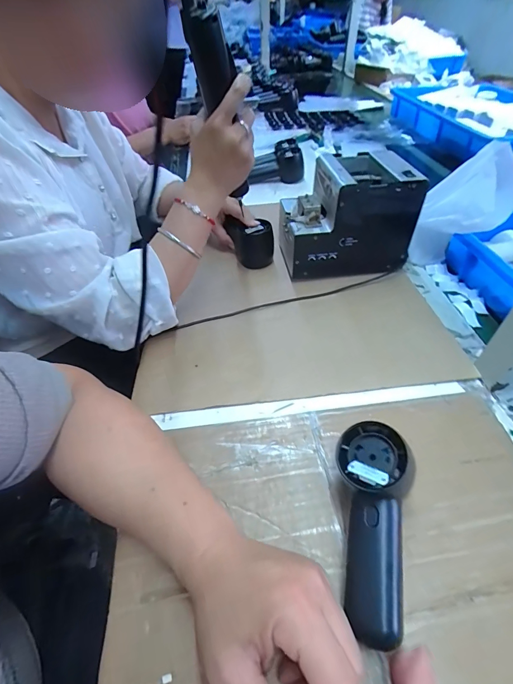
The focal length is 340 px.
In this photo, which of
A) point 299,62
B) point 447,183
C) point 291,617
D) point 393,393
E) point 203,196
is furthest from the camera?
point 299,62

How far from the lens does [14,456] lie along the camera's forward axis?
0.836 feet

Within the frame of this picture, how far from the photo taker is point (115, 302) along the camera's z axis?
0.39 m

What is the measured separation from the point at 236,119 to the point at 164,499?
0.40 meters

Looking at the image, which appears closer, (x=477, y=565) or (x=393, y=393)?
(x=477, y=565)

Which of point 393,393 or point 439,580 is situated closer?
point 439,580

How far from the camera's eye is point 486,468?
1.065ft

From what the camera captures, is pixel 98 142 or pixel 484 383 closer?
pixel 484 383

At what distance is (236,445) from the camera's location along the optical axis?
1.155ft

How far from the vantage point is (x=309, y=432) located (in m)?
0.36

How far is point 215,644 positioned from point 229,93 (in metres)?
0.46

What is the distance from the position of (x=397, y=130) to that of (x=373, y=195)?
0.83 metres

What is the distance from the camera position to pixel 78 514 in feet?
3.22

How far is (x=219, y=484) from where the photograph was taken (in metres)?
0.32

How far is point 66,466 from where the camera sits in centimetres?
28.5

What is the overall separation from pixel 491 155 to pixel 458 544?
470mm

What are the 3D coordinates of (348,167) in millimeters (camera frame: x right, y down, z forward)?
(147, -279, 543)

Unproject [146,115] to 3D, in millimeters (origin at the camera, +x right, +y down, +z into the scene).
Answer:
(-312, -642, 962)

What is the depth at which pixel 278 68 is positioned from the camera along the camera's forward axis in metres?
2.04

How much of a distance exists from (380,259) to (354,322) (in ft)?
0.38

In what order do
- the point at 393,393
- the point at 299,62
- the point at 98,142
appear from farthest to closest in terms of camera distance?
the point at 299,62
the point at 98,142
the point at 393,393

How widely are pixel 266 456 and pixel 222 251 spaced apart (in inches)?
15.78

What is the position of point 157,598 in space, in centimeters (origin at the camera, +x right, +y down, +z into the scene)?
(-7.7, 20.0, 26.5)
